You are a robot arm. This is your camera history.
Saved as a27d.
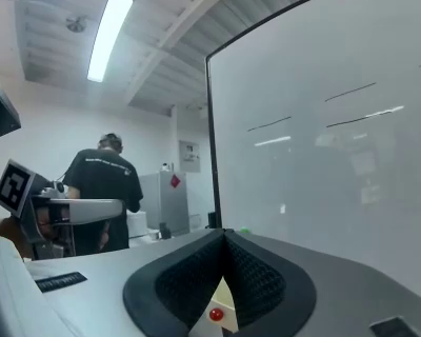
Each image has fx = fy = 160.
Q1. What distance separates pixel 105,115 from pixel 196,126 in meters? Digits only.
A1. 1.92

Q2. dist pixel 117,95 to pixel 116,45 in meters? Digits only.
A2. 1.20

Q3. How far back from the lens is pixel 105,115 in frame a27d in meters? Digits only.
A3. 2.58

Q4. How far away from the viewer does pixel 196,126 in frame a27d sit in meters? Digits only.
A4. 3.65

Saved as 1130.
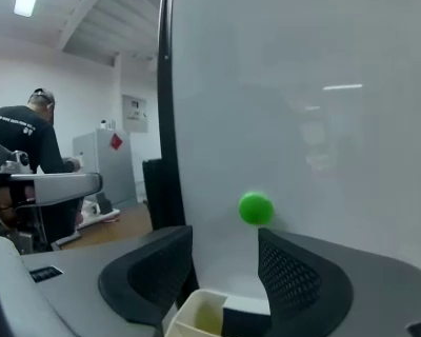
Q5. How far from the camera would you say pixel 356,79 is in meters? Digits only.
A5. 0.09

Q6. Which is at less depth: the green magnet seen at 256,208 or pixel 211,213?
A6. green magnet seen at 256,208

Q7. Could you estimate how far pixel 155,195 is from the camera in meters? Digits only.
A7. 0.17

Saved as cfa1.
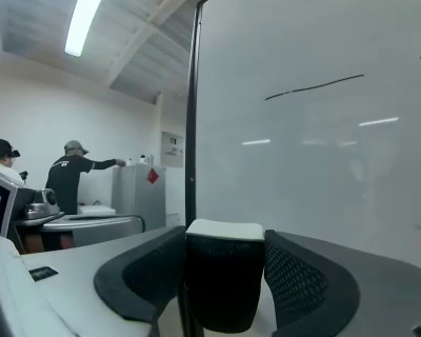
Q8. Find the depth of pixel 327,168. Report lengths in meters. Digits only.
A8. 0.14

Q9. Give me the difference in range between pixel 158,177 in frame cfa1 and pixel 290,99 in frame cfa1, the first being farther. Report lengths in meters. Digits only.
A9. 2.22

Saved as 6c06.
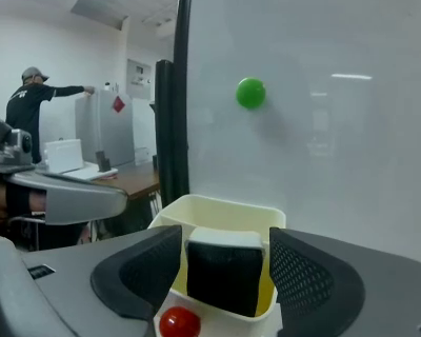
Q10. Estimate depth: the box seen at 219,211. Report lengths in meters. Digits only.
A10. 0.20

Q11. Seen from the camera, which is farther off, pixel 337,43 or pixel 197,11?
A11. pixel 197,11

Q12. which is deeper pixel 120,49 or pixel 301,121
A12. pixel 120,49

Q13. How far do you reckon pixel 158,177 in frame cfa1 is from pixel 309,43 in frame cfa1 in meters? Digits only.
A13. 2.44

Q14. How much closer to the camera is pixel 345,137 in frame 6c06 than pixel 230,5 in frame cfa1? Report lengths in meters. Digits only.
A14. 0.13

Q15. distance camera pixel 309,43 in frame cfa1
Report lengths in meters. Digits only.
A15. 0.15

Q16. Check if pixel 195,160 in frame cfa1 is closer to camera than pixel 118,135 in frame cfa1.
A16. yes

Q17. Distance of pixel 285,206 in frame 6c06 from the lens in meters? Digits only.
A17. 0.17

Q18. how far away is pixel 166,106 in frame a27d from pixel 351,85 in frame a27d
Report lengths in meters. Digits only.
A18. 3.62

